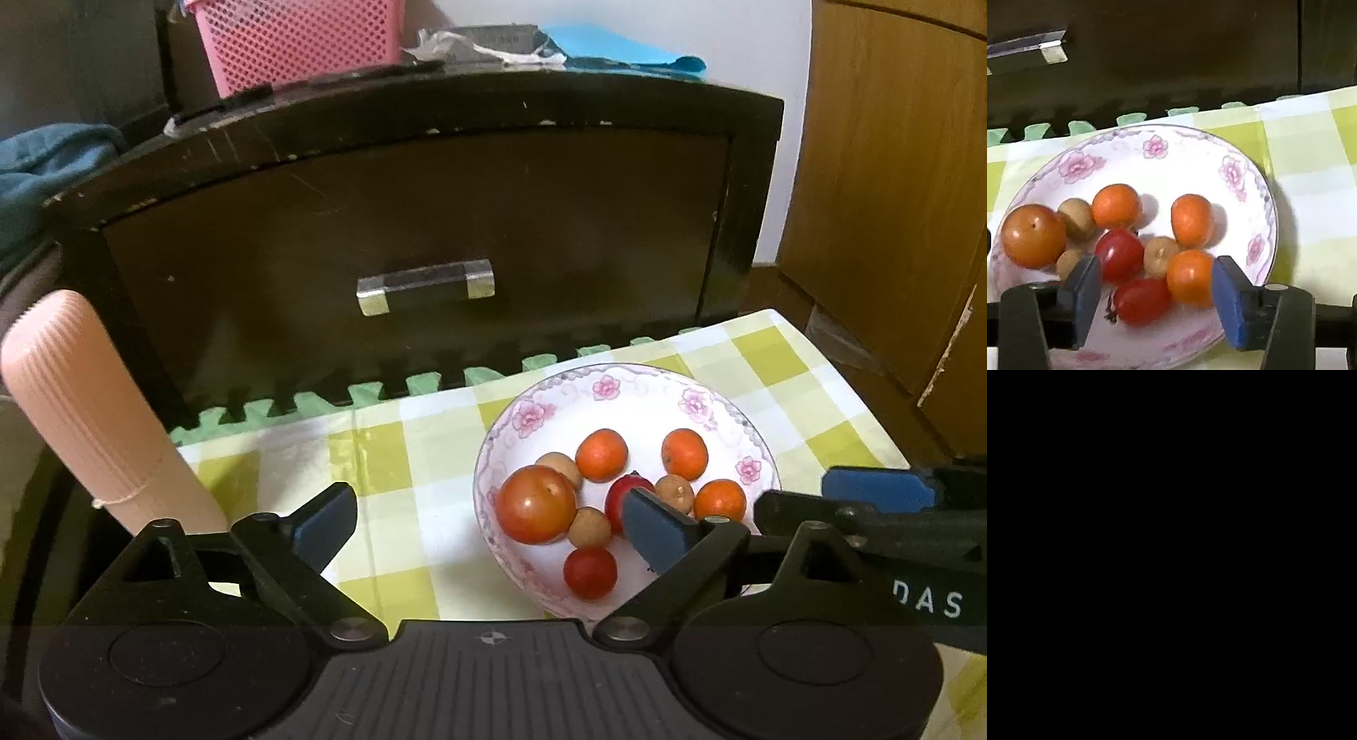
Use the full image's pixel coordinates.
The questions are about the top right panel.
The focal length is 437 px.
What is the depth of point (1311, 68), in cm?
33.6
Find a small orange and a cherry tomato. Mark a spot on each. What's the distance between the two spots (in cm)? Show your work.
Small orange: pixel (1190, 275), depth ≈ 22.8 cm
Cherry tomato: pixel (1143, 300), depth ≈ 23.5 cm
Gap in the image plane ≈ 3.0 cm
Depth gap = 23.5 − 22.8 = 0.7 cm
Distance = √(gap in the image plane² + depth gap²) = √(3.0² + 0.7²) = 3.1 cm
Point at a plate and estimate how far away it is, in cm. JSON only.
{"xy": [1127, 135], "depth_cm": 32.4}
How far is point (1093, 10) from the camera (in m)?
0.32
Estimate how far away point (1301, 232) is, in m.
0.27
